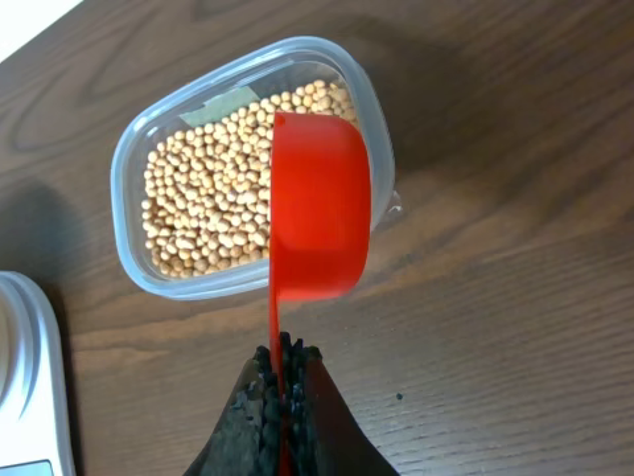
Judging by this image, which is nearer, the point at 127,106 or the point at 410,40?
the point at 410,40

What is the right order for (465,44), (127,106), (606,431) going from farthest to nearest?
(127,106)
(465,44)
(606,431)

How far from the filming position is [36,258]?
1.193ft

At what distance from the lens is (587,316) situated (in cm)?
22.3

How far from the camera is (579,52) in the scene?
0.24 m

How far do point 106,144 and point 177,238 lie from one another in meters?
0.17

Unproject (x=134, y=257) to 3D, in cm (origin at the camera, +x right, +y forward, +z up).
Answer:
(-10.5, 23.5, -1.1)

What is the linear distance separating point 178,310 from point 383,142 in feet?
0.63

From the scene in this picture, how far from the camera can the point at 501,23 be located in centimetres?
25.9

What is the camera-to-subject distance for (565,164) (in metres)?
0.24

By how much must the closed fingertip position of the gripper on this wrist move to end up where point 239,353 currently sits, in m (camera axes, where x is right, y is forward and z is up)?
(-0.041, 0.188, -0.043)

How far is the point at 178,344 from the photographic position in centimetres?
29.9

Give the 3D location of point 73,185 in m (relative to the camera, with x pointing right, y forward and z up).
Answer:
(-0.218, 0.361, 0.047)

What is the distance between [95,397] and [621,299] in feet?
1.13

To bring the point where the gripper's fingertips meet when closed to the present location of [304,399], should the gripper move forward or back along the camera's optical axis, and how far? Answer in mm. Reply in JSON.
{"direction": "back", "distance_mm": 22}

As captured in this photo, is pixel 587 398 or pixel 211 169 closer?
pixel 587 398

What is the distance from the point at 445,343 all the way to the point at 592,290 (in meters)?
0.07

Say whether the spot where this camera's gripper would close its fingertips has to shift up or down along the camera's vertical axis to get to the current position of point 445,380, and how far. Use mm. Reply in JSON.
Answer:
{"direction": "down", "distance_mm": 42}

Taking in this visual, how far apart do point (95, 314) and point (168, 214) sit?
140mm

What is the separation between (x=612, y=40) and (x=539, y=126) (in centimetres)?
5.4

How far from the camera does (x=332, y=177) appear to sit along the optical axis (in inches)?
4.17

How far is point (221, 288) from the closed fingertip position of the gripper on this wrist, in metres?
0.13

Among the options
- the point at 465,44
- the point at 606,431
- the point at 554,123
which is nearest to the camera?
the point at 606,431

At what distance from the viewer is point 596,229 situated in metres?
0.23

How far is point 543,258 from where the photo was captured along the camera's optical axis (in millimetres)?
233

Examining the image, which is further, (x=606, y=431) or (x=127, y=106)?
(x=127, y=106)

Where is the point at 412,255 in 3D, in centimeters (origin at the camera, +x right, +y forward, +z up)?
(5.4, 25.5, -1.0)
